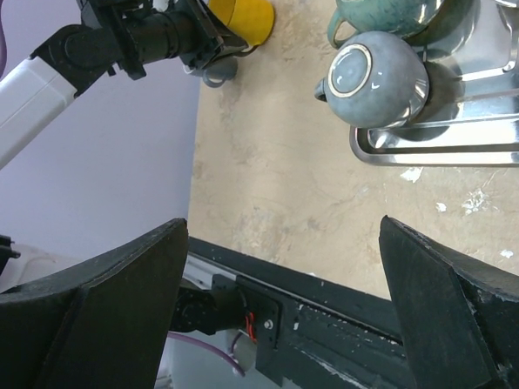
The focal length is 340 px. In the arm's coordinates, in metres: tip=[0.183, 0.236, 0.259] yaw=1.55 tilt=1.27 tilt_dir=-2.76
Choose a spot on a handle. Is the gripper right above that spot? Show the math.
Handle: at (337, 19)
Spot straight below the gripper: (502, 240)
Offset right in the image ≈ -0.109 m
Offset up in the image ≈ 0.245 m
Image right, in the arm's axes = (cos(yaw), sin(yaw)) = (cos(1.55), sin(1.55)) = (0.021, 1.000)
Image up, in the arm's axes = (-sin(yaw), cos(yaw)) = (-1.000, 0.021)
Move = offset right × image right + offset up × image up = -0.109 × (0.021, 1.000) + 0.245 × (-1.000, 0.021) = (-0.247, -0.104) m
Goal = tip + move = (0.183, 0.236) + (-0.247, -0.104) = (-0.064, 0.132) m
Length of the move = √((-0.247)² + (-0.104)²) = 0.268 m
Lined up (within 0.02 m)? 0.268 ≥ 0.02, so no
